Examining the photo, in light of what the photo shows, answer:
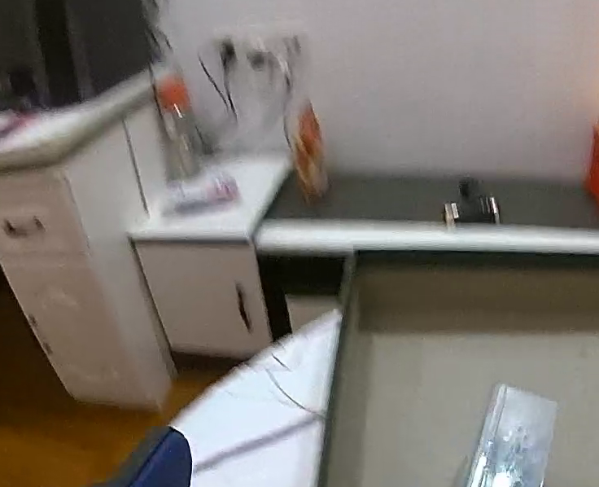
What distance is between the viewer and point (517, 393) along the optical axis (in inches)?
7.87

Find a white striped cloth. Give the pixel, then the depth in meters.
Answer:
[226, 481], 0.252 meters

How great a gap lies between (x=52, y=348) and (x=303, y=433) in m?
1.112

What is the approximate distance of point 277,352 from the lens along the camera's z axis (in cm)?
34.0

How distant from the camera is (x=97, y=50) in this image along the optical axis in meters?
1.013

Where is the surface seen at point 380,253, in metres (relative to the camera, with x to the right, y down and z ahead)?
(0.053, 0.007, 0.327)

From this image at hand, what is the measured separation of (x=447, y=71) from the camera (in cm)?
114.7

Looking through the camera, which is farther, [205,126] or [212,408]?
[205,126]

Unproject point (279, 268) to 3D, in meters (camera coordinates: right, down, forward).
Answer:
(-0.043, 0.053, 1.083)

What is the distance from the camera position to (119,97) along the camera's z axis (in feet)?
3.464

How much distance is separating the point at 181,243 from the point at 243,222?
0.489 ft

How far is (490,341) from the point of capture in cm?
31.4

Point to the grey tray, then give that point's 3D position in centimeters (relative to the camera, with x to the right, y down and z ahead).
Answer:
[323, 441], at (0.9, 8.6, 20.8)

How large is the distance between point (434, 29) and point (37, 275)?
1.078 meters

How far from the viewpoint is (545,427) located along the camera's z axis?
186mm

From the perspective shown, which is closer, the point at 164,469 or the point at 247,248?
the point at 164,469

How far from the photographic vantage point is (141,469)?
90 mm

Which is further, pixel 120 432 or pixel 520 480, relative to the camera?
pixel 120 432

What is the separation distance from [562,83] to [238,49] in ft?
2.703
